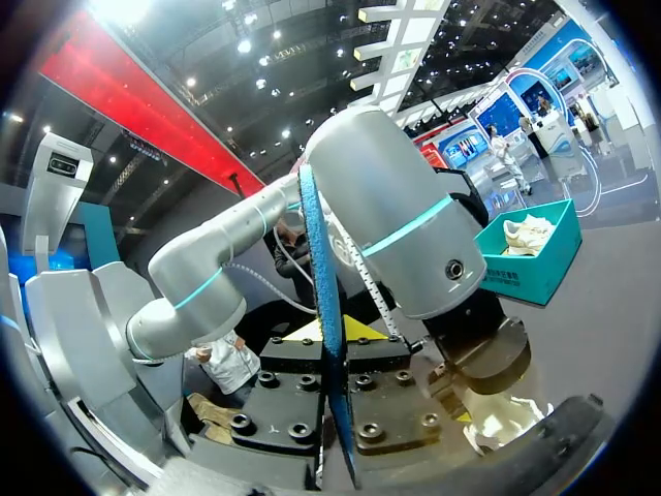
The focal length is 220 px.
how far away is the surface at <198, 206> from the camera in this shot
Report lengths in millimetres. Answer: 5673 mm
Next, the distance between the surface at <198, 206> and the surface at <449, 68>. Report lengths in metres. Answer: 9.452 m
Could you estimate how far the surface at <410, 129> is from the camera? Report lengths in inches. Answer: 265.9 in
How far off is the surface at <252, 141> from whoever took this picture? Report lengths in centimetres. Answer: 550.2 cm
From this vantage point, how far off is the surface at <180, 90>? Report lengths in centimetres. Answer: 291.7 cm
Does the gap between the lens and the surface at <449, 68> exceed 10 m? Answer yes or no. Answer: no
